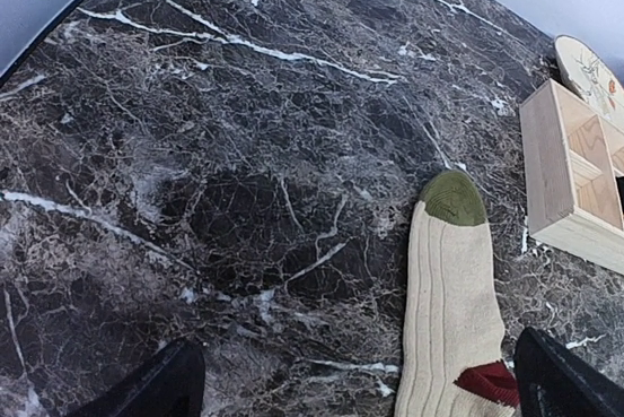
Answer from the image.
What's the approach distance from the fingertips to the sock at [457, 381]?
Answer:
73 mm
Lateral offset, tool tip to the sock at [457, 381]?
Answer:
65 mm right
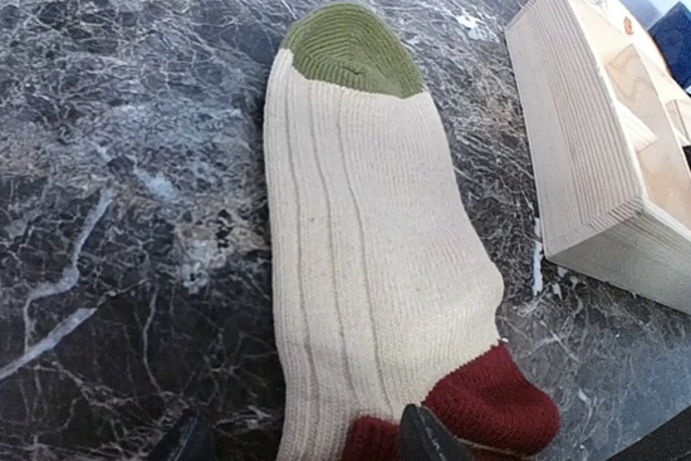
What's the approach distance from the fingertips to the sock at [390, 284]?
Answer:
43 mm
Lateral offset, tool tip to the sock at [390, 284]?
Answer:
25 mm right
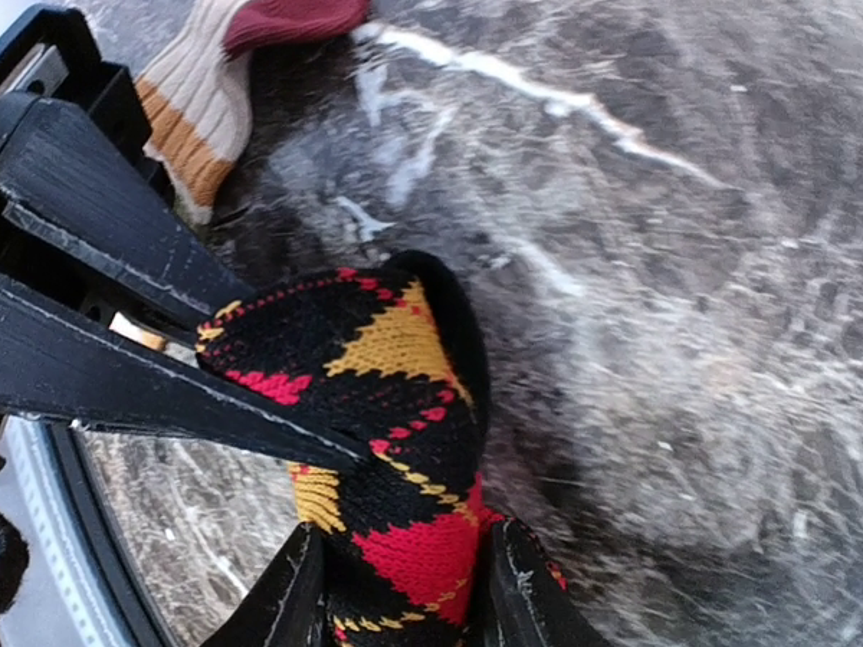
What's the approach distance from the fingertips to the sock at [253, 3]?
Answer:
93 mm
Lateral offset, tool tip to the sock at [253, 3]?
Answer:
47 mm left
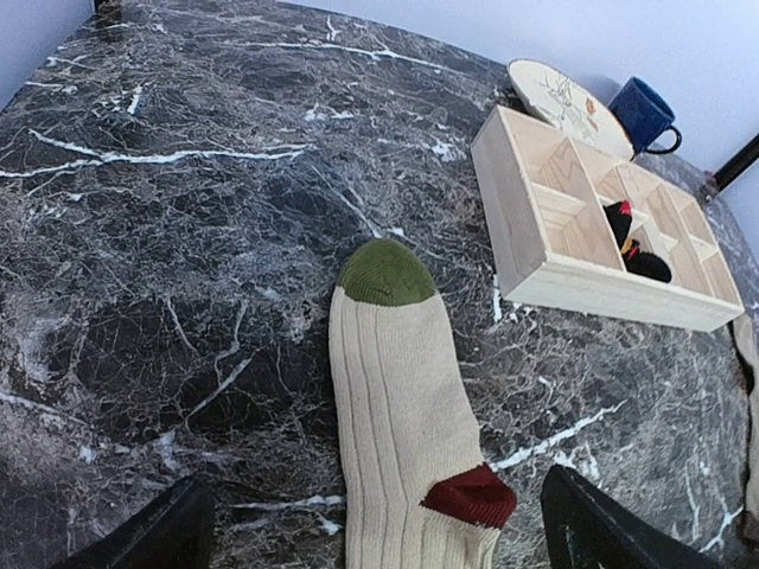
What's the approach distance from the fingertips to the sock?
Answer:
62 mm
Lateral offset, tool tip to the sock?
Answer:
28 mm right
